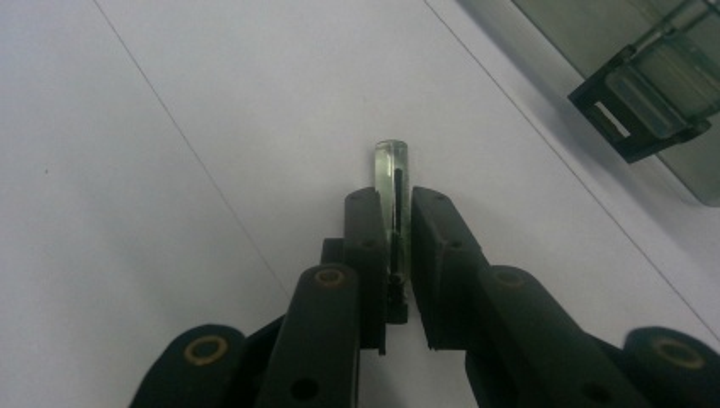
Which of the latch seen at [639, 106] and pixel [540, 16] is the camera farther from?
pixel [540, 16]

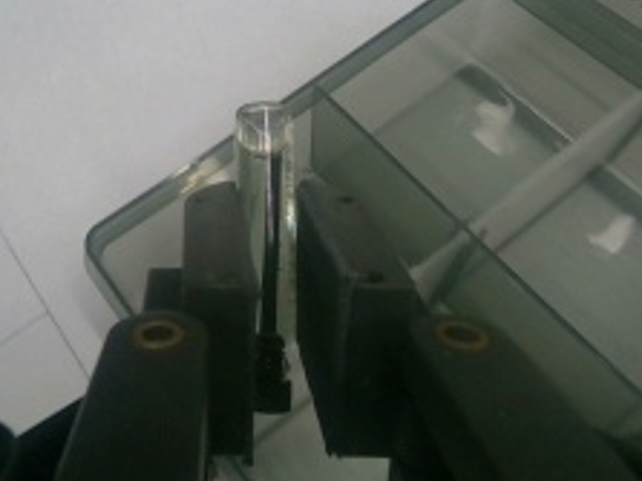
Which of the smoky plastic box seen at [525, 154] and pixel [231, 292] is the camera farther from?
the smoky plastic box seen at [525, 154]

